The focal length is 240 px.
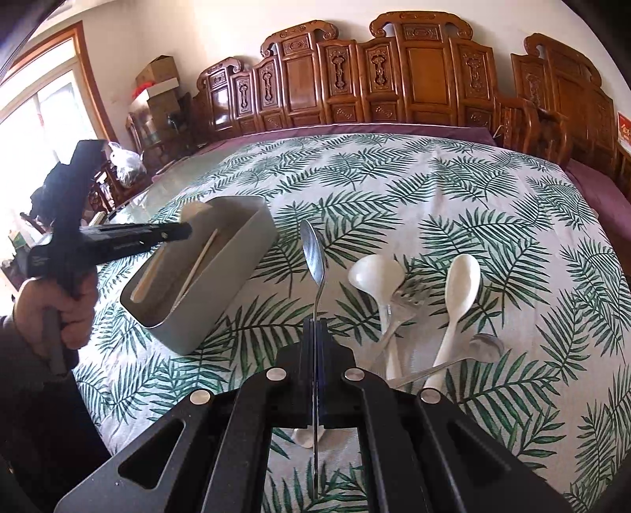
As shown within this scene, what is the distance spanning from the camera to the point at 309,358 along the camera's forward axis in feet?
0.296

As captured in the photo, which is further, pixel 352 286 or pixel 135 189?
pixel 135 189

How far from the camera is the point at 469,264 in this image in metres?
0.193

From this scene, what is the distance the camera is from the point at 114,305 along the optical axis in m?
0.298

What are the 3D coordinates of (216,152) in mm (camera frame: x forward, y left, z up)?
(810, 377, 440)

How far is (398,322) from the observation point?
18.8cm

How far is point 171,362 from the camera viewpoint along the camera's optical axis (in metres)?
0.208

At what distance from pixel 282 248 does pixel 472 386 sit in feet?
0.822

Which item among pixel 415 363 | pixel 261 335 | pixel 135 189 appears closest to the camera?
pixel 415 363

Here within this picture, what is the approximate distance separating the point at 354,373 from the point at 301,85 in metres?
1.490

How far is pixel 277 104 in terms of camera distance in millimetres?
1244

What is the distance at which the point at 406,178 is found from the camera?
0.357 metres

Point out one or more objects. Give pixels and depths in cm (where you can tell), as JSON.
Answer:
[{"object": "white spoon", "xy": [459, 284], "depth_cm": 19.1}, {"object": "white ladle", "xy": [375, 272], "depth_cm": 21.2}, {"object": "leaf-print cloth", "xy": [453, 190], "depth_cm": 31.3}, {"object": "metal fork", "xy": [406, 307], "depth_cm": 19.6}, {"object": "steel spoon", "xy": [312, 252]}]

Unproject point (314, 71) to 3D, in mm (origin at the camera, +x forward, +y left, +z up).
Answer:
(1027, -2, 1077)

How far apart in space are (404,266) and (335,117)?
3.976 ft

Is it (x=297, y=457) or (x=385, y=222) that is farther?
(x=385, y=222)

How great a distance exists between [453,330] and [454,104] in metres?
1.155

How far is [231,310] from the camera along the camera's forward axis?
24.3 centimetres
